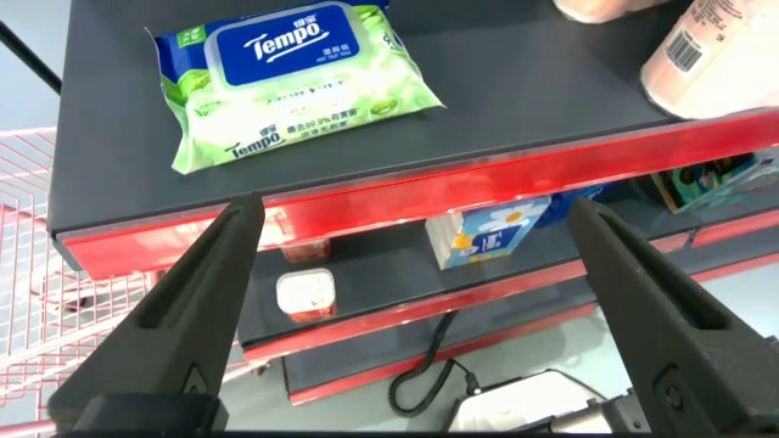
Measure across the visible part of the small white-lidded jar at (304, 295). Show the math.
Physical span ~ 8.4 cm
Edges: (278, 300), (335, 291)
Span in the image = sqrt((335 - 278)**2 + (300 - 291)**2) = 58 px
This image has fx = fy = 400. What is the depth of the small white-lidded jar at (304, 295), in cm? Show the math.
Distance = focal length * physical span / span in the image = 400 * 8.4 / 58 = 57.9 cm
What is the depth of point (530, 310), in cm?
110.4
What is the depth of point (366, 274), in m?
0.714
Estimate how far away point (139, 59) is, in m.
0.349
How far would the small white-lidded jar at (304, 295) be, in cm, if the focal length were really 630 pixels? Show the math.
Distance = focal length * physical span / span in the image = 630 * 8.4 / 58 = 91.2 cm
